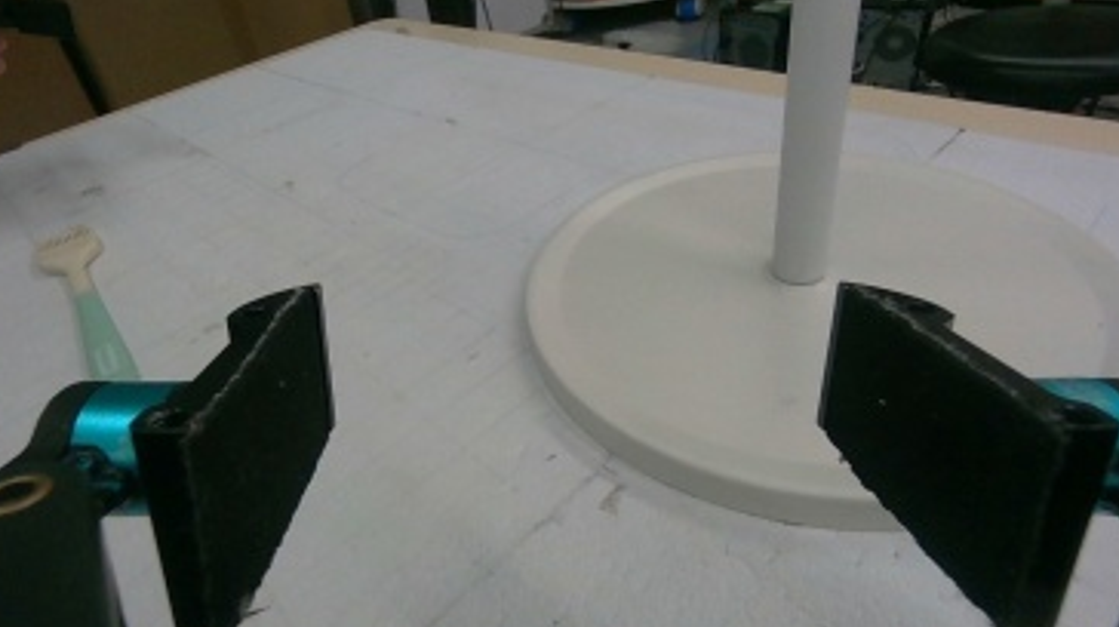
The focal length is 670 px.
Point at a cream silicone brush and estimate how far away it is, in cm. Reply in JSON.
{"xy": [66, 253], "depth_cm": 38.1}
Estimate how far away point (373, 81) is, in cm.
56.8
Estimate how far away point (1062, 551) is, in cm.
6.5
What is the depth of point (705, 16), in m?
2.496
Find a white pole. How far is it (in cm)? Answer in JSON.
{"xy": [816, 19], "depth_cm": 19.5}
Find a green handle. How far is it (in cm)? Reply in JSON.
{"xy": [112, 364], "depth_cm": 28.9}
